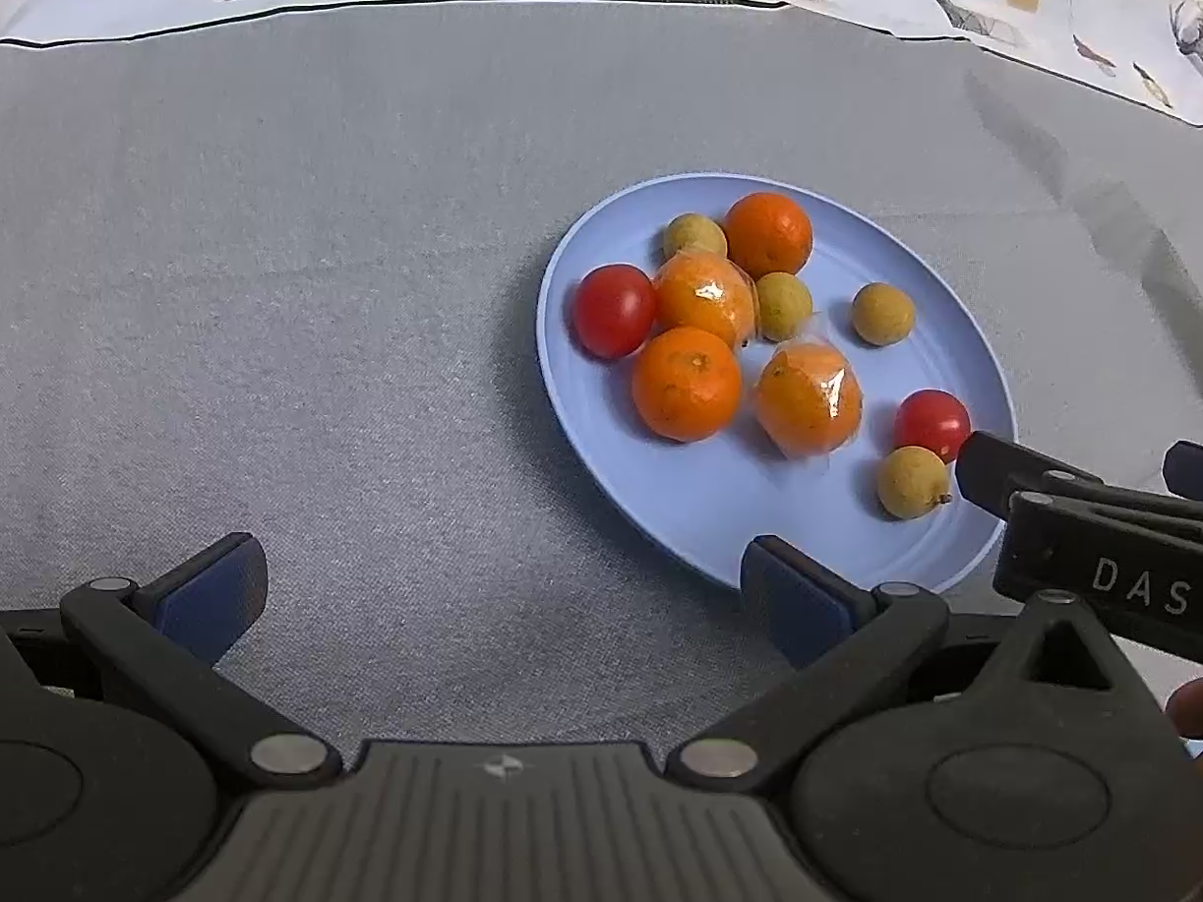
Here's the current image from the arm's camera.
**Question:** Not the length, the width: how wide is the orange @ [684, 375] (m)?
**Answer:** I'd estimate 0.038 metres.

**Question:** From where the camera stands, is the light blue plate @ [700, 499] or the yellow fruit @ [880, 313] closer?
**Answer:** Should be the light blue plate.

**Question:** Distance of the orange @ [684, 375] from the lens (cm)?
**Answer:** It's about 23.8 centimetres away.

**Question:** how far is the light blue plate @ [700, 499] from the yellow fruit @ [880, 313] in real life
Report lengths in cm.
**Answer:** 12.0 centimetres

